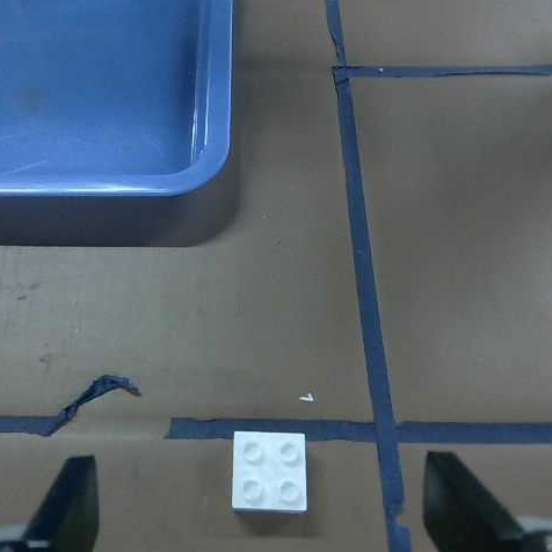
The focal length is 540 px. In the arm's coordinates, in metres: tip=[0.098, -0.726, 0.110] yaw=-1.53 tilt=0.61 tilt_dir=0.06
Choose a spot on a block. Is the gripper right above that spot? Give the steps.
Block: at (268, 483)
Where the gripper would land: (251, 502)
Offset right in the image ≈ 0.007 m
Offset up in the image ≈ 0.008 m
Image right, in the arm's axes = (cos(yaw), sin(yaw)) = (cos(-1.53), sin(-1.53)) = (0.041, -0.999)
Image up, in the arm's axes = (-sin(yaw), cos(yaw)) = (0.999, 0.041)
Move = offset right × image right + offset up × image up = 0.007 × (0.041, -0.999) + 0.008 × (0.999, 0.041) = (0.008, -0.007) m
Goal = tip + move = (0.098, -0.726) + (0.008, -0.007) = (0.106, -0.733) m
Length of the move = √(0.008² + (-0.007)²) = 0.011 m
Lined up (within 0.02 m)? 0.011 < 0.02, so yes
